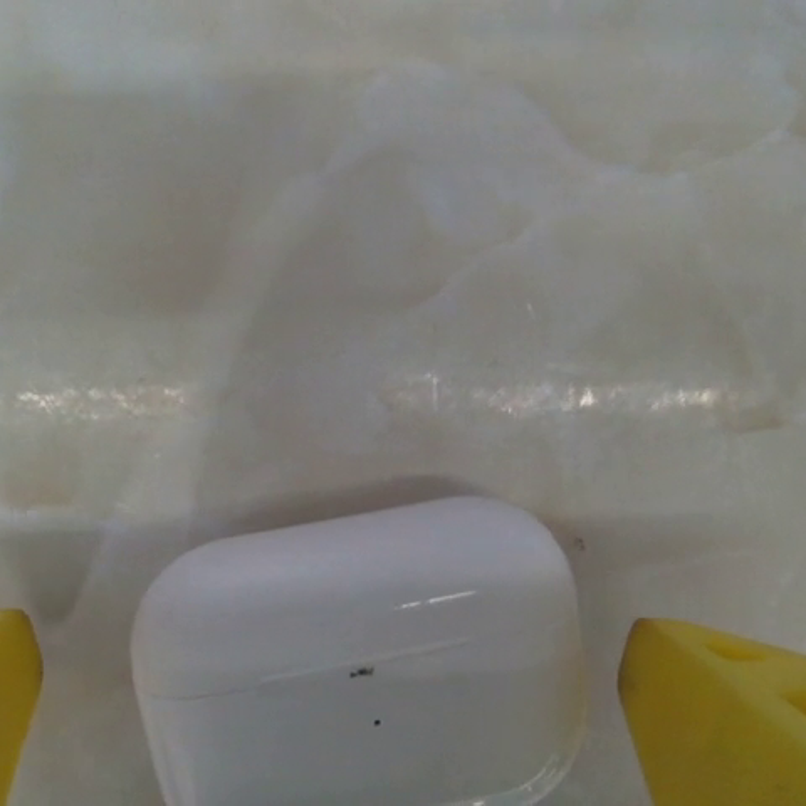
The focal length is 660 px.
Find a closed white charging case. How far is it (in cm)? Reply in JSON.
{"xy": [361, 655], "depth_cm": 8.0}
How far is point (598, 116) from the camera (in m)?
0.095
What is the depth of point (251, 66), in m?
0.091
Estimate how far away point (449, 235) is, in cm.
9.6
